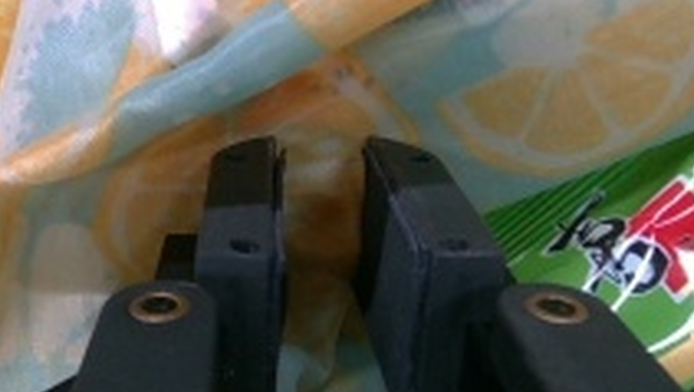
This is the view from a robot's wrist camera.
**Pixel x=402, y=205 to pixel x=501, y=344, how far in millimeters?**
About 20 millimeters.

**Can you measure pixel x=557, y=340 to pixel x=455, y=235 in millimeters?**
roughly 16 millimeters

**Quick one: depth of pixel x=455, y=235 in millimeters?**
I'd say 80 millimeters.

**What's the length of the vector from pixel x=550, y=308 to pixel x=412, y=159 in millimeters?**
Best guess: 28 millimeters.

